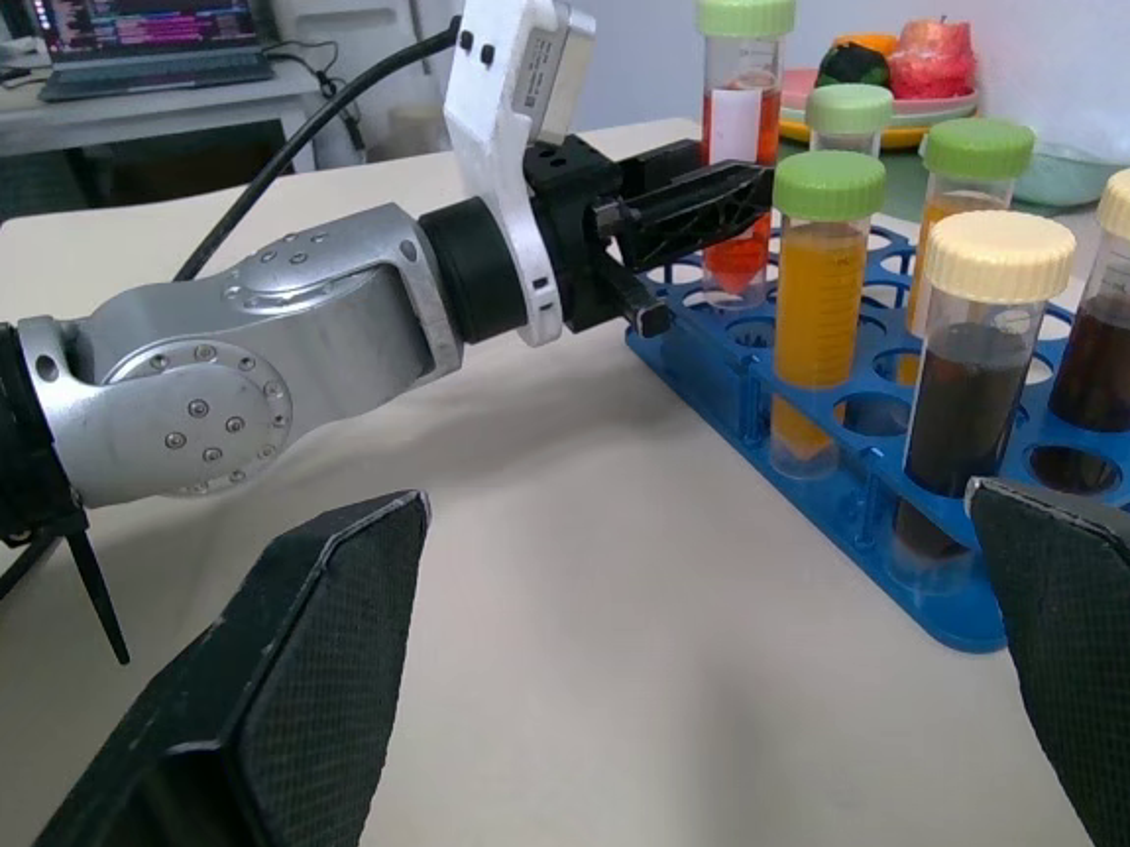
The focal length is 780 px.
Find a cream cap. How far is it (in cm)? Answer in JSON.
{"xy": [993, 256], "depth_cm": 18.6}
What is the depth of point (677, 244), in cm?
28.5
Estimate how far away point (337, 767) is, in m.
0.070
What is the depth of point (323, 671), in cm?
6.8
